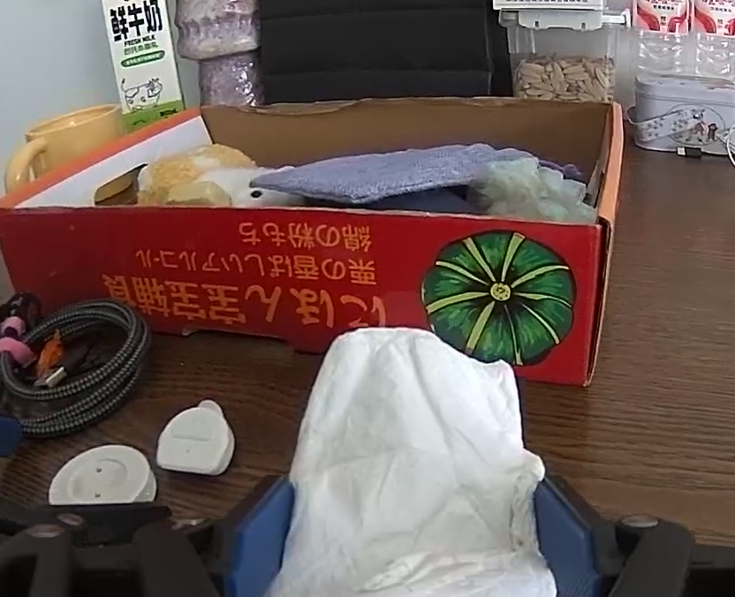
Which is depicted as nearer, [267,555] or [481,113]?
[267,555]

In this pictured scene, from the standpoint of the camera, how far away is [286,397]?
0.883ft

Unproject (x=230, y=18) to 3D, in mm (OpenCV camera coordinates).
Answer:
(-157, -314, 683)

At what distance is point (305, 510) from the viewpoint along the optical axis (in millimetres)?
132

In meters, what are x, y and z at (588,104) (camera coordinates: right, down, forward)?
(0.144, -0.130, 0.406)

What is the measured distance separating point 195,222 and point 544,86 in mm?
424

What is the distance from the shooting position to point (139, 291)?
31.4cm

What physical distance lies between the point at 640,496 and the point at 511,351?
0.263ft

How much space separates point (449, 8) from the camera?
1.926 feet

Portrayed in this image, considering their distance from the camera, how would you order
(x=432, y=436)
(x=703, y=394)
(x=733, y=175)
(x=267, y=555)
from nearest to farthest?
1. (x=267, y=555)
2. (x=432, y=436)
3. (x=703, y=394)
4. (x=733, y=175)

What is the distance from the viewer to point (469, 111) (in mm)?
438

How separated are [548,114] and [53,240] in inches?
12.47

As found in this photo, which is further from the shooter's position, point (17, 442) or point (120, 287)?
point (120, 287)

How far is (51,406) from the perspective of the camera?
0.907ft

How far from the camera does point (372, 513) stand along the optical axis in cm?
13.1

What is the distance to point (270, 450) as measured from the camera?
0.786 feet

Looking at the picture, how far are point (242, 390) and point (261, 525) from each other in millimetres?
170
